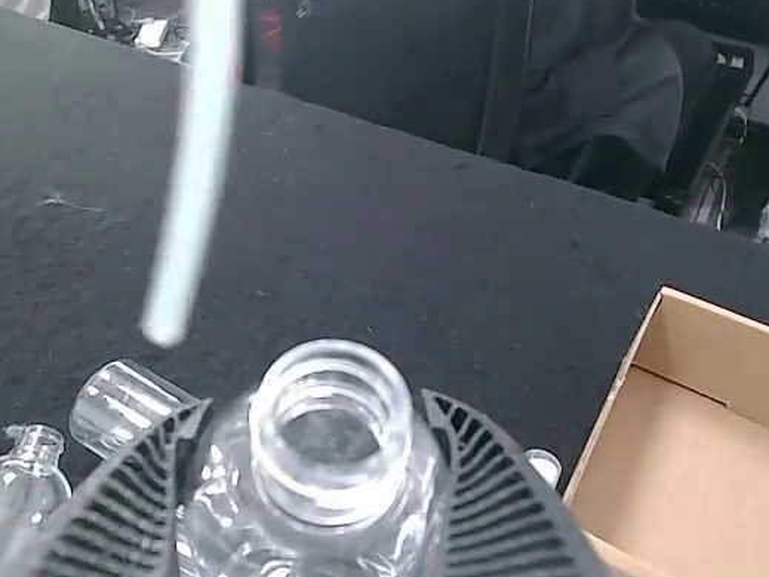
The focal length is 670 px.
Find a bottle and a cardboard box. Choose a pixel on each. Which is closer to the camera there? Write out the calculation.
Bottle: pixel (313, 513), depth ≈ 9.8 cm
Cardboard box: pixel (685, 494), depth ≈ 28.6 cm
Compare the depths: 9.8 < 28.6
Closer: bottle
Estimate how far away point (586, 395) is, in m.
0.32
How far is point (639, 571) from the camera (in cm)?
21.4
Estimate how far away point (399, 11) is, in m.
0.71
